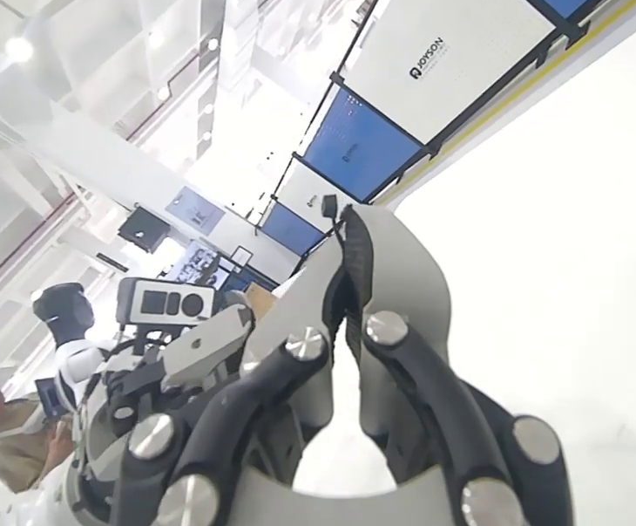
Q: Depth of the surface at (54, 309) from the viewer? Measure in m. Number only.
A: 1.76
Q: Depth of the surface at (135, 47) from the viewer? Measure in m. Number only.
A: 5.09
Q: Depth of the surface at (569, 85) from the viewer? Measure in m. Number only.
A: 0.40
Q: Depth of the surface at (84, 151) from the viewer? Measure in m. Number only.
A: 4.30
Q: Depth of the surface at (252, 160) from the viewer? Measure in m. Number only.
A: 6.07
